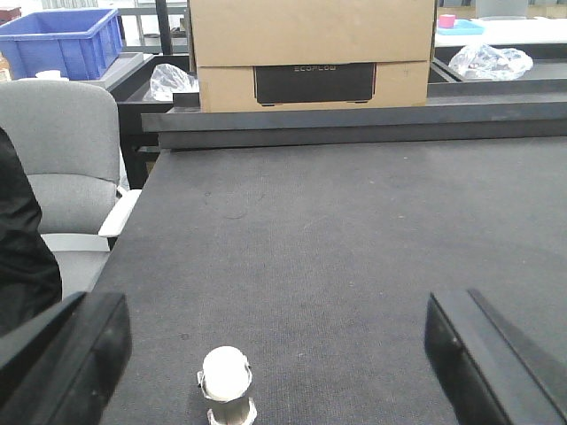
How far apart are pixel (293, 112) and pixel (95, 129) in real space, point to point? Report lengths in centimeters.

~54.8 centimetres

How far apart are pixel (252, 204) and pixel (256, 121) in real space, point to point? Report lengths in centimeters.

~23.9 centimetres

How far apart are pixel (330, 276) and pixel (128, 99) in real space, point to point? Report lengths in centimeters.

~125.6 centimetres

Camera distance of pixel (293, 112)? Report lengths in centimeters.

~89.3 centimetres

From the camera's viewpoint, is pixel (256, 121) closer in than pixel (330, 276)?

No

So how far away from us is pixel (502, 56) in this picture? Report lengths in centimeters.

~169.2 centimetres

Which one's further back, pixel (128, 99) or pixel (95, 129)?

Pixel (128, 99)

